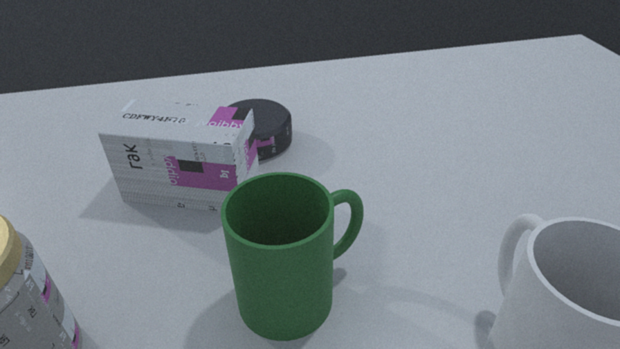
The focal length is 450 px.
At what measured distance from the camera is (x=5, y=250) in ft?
0.803

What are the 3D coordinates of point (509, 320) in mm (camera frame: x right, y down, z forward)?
(113, 82, 254)

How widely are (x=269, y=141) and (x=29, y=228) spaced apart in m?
0.241

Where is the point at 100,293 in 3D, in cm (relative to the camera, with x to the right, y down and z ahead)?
(-16.7, 9.5, 35.8)

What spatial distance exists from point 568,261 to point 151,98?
1.719 feet

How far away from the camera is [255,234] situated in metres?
0.344

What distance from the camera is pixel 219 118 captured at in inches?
16.09

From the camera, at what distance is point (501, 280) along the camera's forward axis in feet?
1.050

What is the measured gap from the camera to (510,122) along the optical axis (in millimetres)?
545

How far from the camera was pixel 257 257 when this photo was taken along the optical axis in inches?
10.59

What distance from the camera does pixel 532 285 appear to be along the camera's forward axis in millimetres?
227

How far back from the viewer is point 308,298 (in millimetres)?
300

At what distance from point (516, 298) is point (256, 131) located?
307 millimetres

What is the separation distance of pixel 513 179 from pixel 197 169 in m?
0.315

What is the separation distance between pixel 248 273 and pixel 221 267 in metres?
0.100

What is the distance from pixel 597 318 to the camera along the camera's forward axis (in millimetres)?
203

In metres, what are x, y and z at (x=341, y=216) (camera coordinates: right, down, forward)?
(0.030, 0.039, 0.422)

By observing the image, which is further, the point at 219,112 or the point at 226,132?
the point at 219,112

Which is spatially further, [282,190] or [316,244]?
[282,190]

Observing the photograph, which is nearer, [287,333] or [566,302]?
[566,302]

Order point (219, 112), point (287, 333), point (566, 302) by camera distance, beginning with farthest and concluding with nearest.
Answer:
point (219, 112) > point (287, 333) > point (566, 302)

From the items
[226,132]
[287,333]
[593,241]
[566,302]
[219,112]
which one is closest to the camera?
[566,302]

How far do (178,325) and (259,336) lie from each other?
0.203ft
